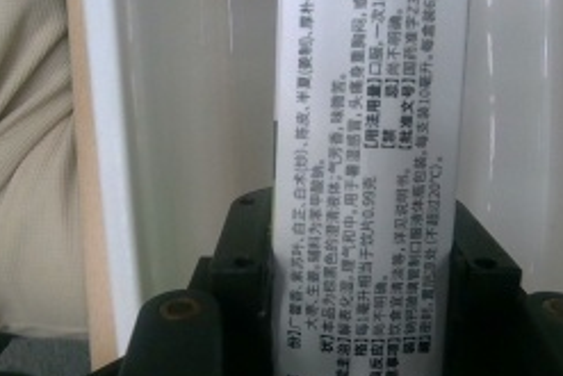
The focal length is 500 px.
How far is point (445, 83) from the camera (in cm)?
7.6
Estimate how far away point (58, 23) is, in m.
0.28
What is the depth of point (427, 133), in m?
0.08
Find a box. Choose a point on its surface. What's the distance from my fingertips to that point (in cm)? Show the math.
Where the fingertips would meet: pixel (332, 235), depth ≈ 11.2 cm
Box: pixel (370, 105), depth ≈ 7.6 cm
Ahead = object depth − fingertip depth = 7.6 − 11.2 = -3.6 cm
Right of the fingertips ≈ 0.3 cm
Down from the fingertips ≈ -2.2 cm
Straight-line distance = √(ahead² + right² + down²) = √((-3.6)² + 0.3² + (-2.2)²) = 4.2 cm
